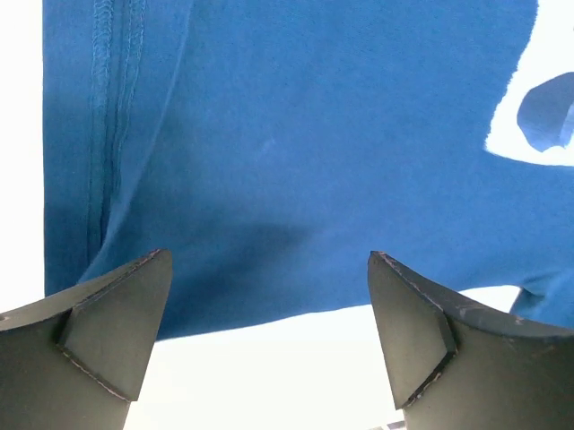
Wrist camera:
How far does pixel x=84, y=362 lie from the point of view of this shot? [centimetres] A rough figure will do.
~9 cm
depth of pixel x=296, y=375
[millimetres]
~265 mm
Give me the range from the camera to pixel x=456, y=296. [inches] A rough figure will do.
~4 in
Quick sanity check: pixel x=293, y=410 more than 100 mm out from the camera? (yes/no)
yes
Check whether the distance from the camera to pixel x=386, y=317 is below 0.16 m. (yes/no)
yes
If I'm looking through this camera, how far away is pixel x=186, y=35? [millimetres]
~148 mm
